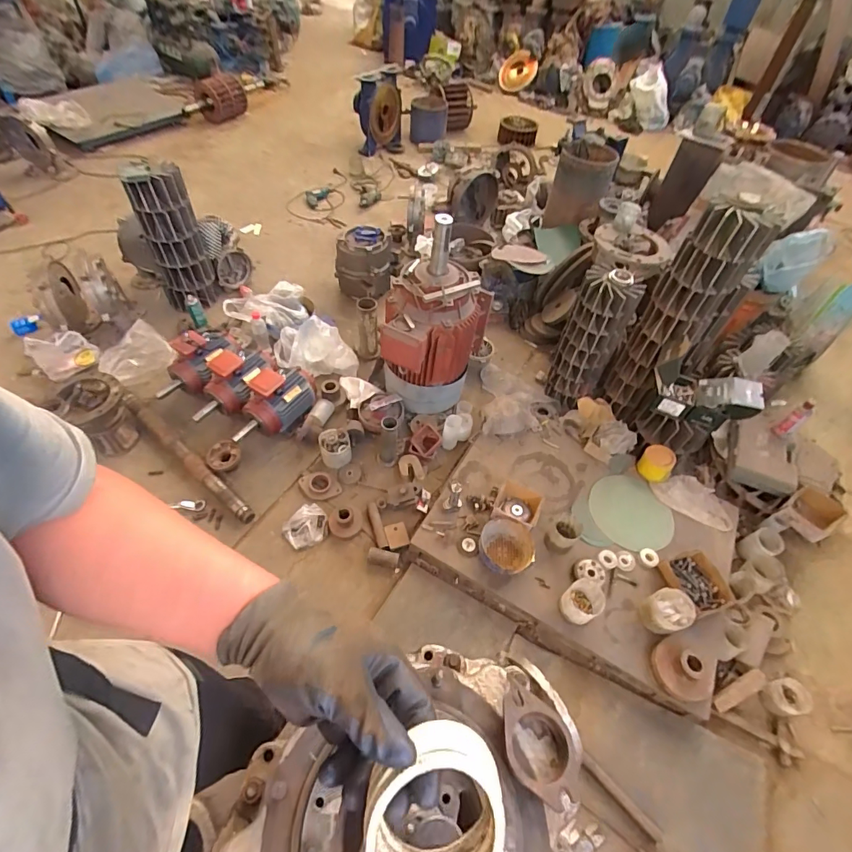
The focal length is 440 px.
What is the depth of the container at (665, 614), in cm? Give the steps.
Edges: (640, 612), (697, 612)
True size: about 16.9 cm
Size in the image = 697 - 640 = 57 px
Distance from the camera = focal length * true size / size in the image = 440 * 16.9 / 57 = 130.5 cm
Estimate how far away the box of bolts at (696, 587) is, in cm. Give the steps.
Edges: (674, 557), (719, 609)
True size: about 22.0 cm
Size in the image = sqrt((719 - 674)^2 + (609 - 557)^2) = 69 px
Distance from the camera = focal length * true size / size in the image = 440 * 22.0 / 69 = 140.3 cm
